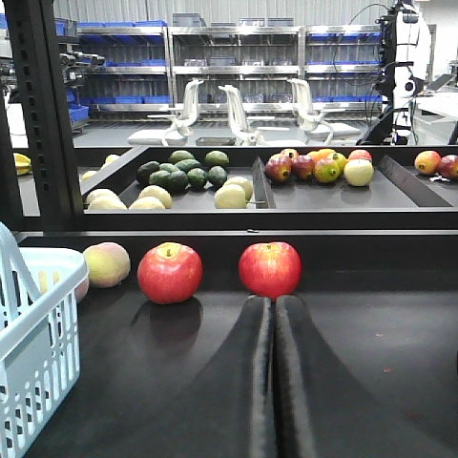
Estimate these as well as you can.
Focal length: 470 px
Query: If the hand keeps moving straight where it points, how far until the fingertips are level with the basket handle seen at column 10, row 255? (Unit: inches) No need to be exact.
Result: The basket handle seen at column 10, row 255: 10 inches.
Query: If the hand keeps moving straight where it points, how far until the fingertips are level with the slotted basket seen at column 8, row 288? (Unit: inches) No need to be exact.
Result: The slotted basket seen at column 8, row 288: 10 inches.
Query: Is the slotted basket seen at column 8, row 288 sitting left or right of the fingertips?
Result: That's left.
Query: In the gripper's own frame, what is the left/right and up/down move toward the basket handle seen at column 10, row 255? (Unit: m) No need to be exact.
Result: Shift 0.22 meters left and 0.10 meters down.
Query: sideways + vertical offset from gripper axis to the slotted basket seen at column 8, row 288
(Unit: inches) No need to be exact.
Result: Go 9 inches left and 5 inches down.
